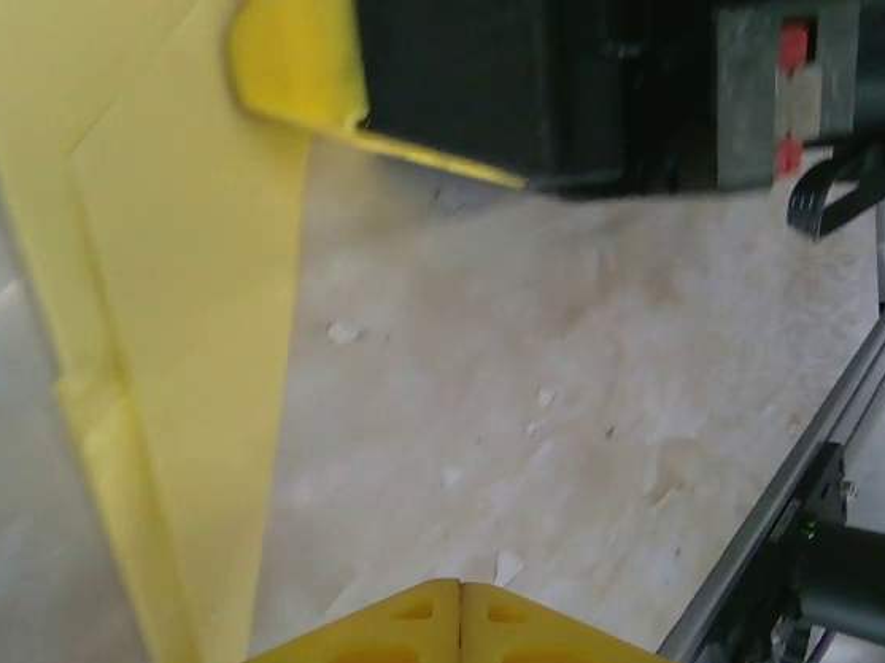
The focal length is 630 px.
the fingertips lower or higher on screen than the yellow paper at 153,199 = lower
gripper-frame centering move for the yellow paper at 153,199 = 2 inches left, then 2 inches up
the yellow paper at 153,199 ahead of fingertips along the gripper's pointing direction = 2 inches
